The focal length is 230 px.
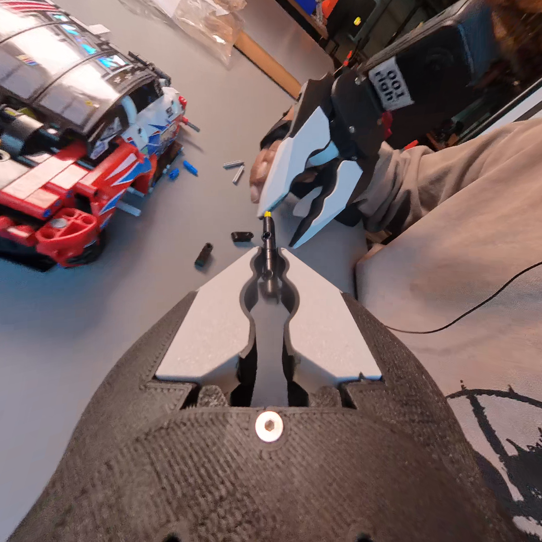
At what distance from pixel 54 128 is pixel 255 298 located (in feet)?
0.442

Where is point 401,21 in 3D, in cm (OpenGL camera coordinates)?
(240.4, 460.2, -419.6)

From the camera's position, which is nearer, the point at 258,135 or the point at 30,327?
the point at 30,327

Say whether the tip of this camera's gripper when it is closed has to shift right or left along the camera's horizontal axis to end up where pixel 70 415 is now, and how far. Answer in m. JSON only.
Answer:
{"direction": "left", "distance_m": 0.096}

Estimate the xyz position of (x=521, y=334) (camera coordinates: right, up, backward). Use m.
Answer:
(0.200, -0.051, -0.182)

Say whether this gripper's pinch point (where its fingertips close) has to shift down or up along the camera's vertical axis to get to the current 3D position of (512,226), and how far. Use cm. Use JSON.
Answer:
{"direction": "up", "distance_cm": 2.8}

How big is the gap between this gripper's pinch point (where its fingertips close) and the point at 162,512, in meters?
0.128

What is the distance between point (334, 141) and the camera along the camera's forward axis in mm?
209

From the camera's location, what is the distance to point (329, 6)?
9.290 ft

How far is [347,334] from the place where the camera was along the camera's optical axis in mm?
77

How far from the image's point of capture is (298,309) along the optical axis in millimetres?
87

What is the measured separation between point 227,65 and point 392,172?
38.5 cm

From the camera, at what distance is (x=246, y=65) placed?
0.514 m

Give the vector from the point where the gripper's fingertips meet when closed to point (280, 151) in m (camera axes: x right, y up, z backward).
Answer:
(0.007, 0.078, -0.022)

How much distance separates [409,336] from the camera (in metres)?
0.231

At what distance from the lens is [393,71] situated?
7.04 inches

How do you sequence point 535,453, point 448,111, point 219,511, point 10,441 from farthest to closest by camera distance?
point 448,111
point 535,453
point 10,441
point 219,511

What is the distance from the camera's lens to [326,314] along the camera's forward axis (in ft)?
0.280

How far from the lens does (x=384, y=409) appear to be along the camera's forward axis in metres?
0.057

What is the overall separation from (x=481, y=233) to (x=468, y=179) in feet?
0.421

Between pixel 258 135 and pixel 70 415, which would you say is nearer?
pixel 70 415

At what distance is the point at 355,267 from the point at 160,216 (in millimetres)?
253

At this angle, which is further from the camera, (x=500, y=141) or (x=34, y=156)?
(x=500, y=141)

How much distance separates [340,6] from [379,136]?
5.096 meters

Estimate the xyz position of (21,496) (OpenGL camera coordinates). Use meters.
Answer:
(-0.100, -0.090, -0.091)

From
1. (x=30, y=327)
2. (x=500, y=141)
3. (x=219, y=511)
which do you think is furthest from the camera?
(x=500, y=141)

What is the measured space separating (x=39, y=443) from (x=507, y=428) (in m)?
0.283
